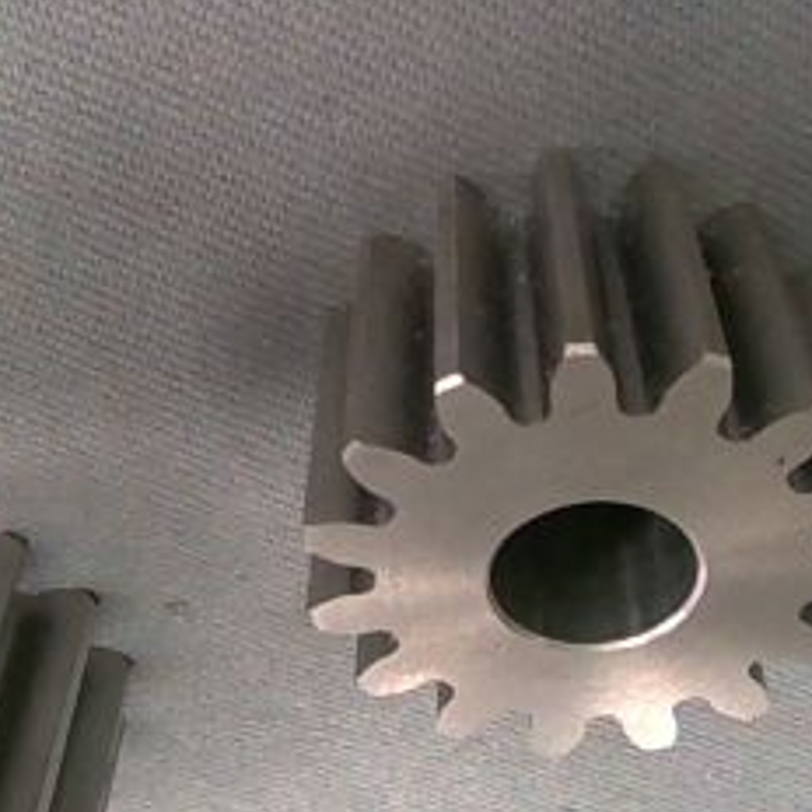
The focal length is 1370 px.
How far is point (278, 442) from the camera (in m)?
0.126
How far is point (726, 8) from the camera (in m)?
0.102
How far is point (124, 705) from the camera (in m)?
0.145
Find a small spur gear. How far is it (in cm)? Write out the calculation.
Position in the image: (554, 558)
Edge pixels: (566, 154), (606, 716)
Size in the image = √((606 − 566)² + (716 − 154)²) = 563 px
True size ≈ 4.4 cm
Depth = focal length × true size / size in the image = 1370 × 4.4 / 563 = 10.7 cm
